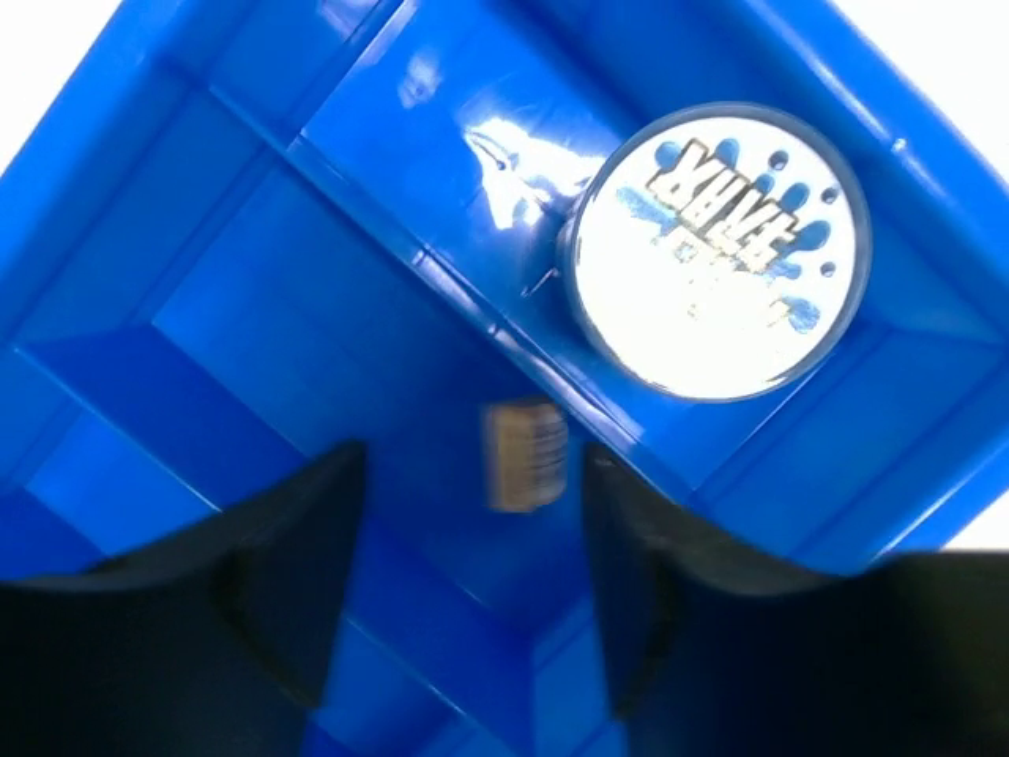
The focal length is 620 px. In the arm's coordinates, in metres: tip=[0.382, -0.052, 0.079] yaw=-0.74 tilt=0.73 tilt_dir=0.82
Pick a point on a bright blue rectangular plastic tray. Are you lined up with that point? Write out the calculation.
Bright blue rectangular plastic tray: at (207, 207)
Spot straight below the gripper: (476, 404)
Gap right in the image ≈ -0.080 m
Gap up in the image ≈ 0.064 m
Image right, in the arm's axes = (cos(yaw), sin(yaw)) = (cos(-0.74), sin(-0.74)) = (0.738, -0.674)
Image up, in the arm's axes = (-sin(yaw), cos(yaw)) = (0.674, 0.738)
Move = gap right * image right + gap up * image up = -0.080 * (0.738, -0.674) + 0.064 * (0.674, 0.738) = (-0.016, 0.101) m
New position = tip + move = (0.382, -0.052) + (-0.016, 0.101) = (0.366, 0.049) m
Length of the move = sqrt((-0.016)^2 + 0.101^2) = 0.102 m
Lined up (within 0.02 m)? 0.102 >= 0.02, so no
